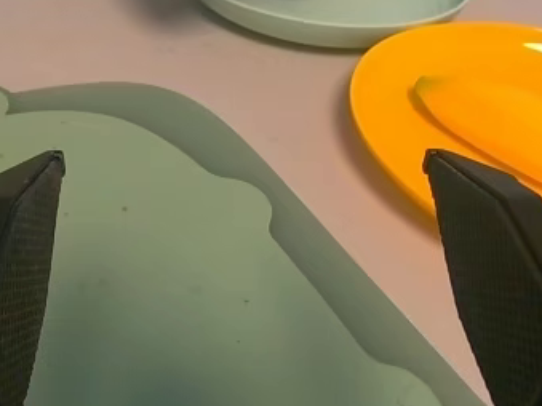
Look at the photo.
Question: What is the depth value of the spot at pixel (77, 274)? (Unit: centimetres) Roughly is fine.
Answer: 21 centimetres

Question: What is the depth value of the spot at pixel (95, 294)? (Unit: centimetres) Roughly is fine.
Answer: 21 centimetres

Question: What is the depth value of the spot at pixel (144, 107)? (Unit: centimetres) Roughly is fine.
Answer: 29 centimetres

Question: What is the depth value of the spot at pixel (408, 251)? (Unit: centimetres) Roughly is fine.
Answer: 25 centimetres

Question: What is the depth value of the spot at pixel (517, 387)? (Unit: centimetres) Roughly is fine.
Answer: 10 centimetres

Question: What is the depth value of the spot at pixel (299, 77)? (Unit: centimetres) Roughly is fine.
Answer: 34 centimetres

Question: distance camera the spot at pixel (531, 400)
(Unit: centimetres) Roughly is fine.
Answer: 9 centimetres

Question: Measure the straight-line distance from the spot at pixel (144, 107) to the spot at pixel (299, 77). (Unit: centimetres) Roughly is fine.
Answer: 9 centimetres

